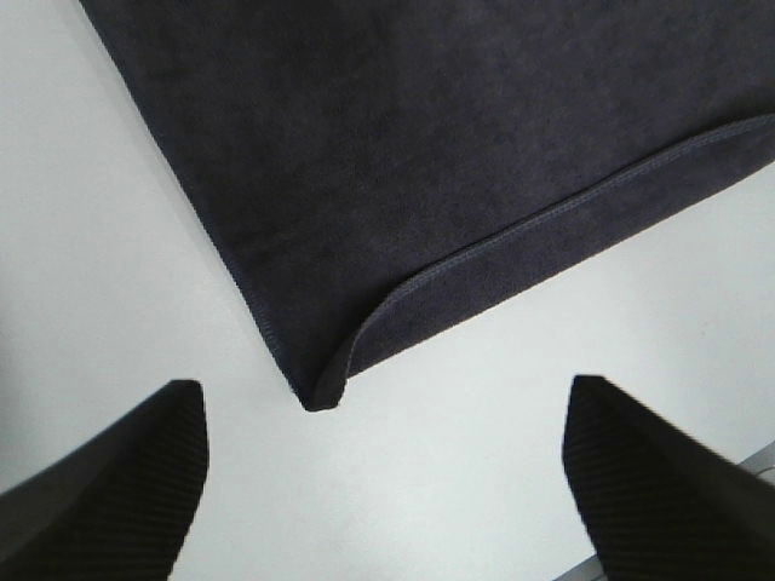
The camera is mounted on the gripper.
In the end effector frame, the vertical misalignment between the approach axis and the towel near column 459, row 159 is 1.7 centimeters up.
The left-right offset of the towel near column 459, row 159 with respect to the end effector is 3.9 centimeters right.
